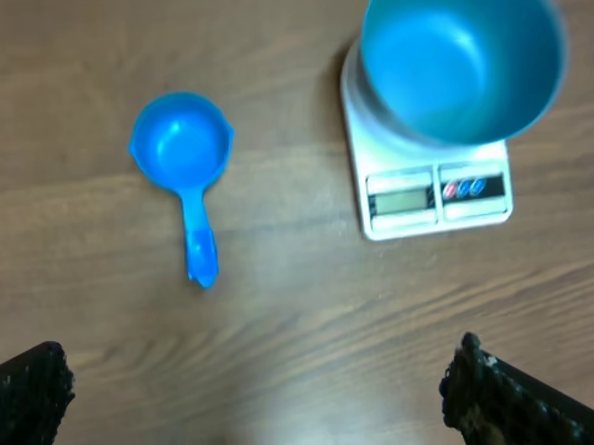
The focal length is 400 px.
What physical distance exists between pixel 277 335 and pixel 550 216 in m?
0.311

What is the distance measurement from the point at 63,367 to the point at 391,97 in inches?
14.70

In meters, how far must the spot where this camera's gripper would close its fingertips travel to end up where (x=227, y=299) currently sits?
0.300

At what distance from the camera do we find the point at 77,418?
1.166 ft

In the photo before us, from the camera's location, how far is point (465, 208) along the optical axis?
41.1cm

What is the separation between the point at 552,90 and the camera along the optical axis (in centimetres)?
33.8

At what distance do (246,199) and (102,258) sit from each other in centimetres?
15.1

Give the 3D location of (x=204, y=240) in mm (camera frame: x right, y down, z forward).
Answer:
(-80, 15, 342)

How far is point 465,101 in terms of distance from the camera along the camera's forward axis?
1.322 feet

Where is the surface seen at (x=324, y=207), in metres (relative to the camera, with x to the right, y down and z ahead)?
(0.027, -0.015, 0.407)

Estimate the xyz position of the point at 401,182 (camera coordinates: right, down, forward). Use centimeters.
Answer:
(10.1, -3.9, 40.0)

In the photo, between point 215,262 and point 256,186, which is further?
point 256,186

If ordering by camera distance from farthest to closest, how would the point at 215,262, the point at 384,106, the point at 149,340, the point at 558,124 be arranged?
the point at 558,124, the point at 149,340, the point at 215,262, the point at 384,106

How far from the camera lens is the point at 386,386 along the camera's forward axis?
1.308 ft

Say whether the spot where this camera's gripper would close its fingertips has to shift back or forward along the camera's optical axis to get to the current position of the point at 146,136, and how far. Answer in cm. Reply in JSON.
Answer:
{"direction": "forward", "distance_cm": 26.1}

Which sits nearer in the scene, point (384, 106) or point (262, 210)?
point (384, 106)

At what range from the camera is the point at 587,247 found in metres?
0.443

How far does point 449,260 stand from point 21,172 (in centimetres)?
43.4

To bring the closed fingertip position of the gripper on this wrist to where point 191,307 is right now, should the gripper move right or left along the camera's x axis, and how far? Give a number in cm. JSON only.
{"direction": "left", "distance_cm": 9.4}

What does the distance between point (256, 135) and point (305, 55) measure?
101 millimetres

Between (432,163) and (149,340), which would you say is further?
(432,163)

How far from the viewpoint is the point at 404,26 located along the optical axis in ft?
1.280

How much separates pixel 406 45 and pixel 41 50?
0.363 m

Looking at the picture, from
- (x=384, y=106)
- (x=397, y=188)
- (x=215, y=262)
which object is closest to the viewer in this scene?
(x=384, y=106)

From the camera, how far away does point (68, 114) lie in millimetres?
381

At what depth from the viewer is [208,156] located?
1.250ft

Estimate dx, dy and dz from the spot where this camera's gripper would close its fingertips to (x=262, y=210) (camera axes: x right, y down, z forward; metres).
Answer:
(-0.026, -0.046, 0.303)
